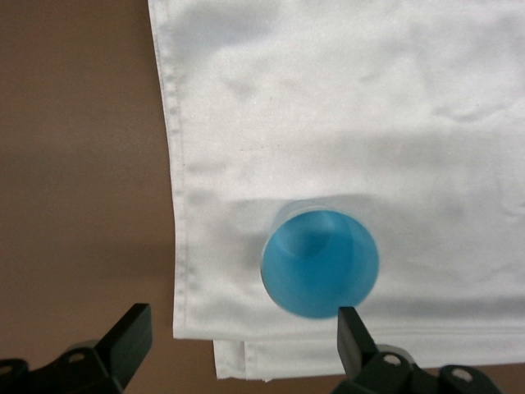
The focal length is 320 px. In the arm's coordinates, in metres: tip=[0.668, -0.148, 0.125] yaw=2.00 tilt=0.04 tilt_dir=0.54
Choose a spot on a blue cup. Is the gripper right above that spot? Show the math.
Blue cup: at (320, 266)
Where the gripper would land: (252, 252)
Gap right in the image ≈ 0.058 m
Gap up in the image ≈ -0.010 m
Image right, in the arm's axes = (cos(yaw), sin(yaw)) = (cos(2.00), sin(2.00)) = (-0.416, 0.909)
Image up, in the arm's axes = (-sin(yaw), cos(yaw)) = (-0.909, -0.416)
Move = gap right * image right + gap up * image up = 0.058 * (-0.416, 0.909) + (-0.010) * (-0.909, -0.416) = (-0.015, 0.057) m
Goal = tip + move = (0.668, -0.148) + (-0.015, 0.057) = (0.653, -0.091) m
Length of the move = sqrt((-0.015)^2 + 0.057^2) = 0.059 m
Lined up (within 0.02 m)? 0.059 >= 0.02, so no
